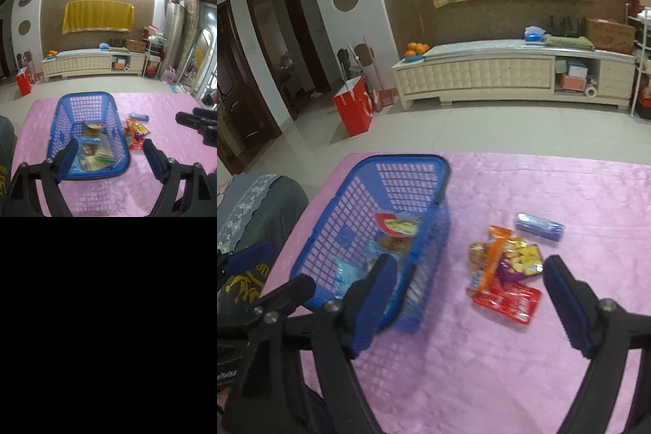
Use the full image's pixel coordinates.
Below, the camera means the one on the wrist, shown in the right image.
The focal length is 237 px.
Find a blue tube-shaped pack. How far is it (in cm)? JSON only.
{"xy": [540, 226], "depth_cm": 36.1}
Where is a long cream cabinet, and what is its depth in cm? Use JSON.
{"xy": [507, 75], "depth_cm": 139.7}
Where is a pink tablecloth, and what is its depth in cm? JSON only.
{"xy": [623, 241], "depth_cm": 33.2}
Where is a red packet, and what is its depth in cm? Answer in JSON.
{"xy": [507, 298], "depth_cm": 30.2}
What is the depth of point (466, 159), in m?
0.52
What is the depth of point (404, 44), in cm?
165.4
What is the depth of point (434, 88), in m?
1.56
